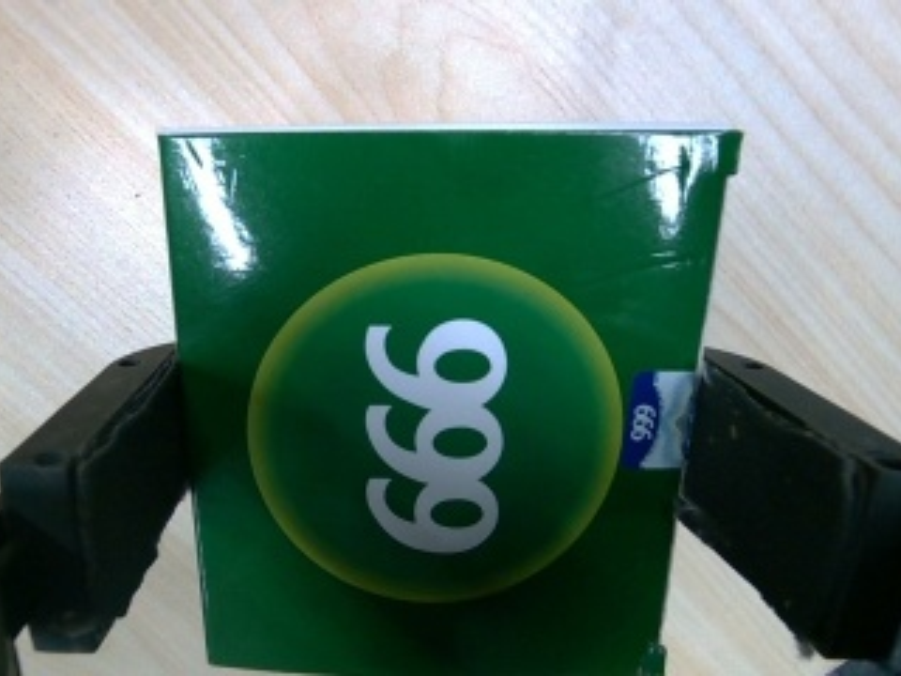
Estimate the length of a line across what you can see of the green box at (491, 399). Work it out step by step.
Real span: about 7.1 cm
Edge pixels: (187, 399), (688, 399)
Apparent span = 688 - 187 = 501 px
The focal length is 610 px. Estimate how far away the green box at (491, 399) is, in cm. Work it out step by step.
Distance = focal length * real span / apparent span = 610 * 7.1 / 501 = 8.6 cm
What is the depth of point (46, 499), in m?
0.06
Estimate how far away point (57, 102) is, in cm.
14.9
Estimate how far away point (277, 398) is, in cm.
8.7
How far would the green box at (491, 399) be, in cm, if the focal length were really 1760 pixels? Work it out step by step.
Distance = focal length * real span / apparent span = 1760 * 7.1 / 501 = 24.9 cm
